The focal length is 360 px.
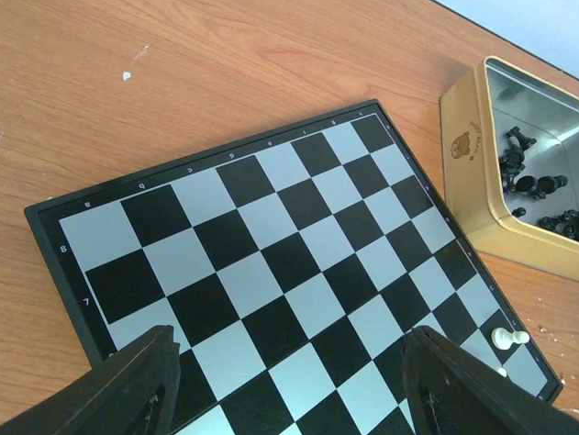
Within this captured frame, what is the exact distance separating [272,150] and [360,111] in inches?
3.88

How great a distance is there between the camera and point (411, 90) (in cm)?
37.3

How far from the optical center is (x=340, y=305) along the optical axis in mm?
236

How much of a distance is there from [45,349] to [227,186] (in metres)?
0.135

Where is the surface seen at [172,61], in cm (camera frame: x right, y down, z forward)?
(-9.1, -12.2, 27.9)

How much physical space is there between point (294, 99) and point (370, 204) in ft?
0.372

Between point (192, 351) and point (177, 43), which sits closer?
point (192, 351)

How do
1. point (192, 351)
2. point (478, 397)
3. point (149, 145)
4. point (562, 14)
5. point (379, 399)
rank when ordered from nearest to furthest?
point (478, 397)
point (192, 351)
point (379, 399)
point (149, 145)
point (562, 14)

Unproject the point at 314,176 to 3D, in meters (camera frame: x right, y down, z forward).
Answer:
(0.018, -0.030, 0.266)

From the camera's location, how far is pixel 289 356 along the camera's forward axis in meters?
0.212

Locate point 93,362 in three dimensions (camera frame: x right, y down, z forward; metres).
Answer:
(-0.098, 0.073, 0.177)

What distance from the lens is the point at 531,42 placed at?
1.711 ft

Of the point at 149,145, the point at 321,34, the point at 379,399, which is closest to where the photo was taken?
the point at 379,399

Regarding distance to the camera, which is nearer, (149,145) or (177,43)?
(149,145)

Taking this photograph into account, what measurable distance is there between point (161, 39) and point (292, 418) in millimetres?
286

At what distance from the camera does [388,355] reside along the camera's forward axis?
235mm

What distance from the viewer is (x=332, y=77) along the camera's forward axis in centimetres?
33.7

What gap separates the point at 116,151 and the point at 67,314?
4.16 inches

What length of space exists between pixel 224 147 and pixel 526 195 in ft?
1.039

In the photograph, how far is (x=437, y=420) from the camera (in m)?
0.081

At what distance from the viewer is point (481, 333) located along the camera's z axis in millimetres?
270

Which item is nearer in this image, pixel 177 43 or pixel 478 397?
pixel 478 397

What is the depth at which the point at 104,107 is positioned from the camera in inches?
9.63
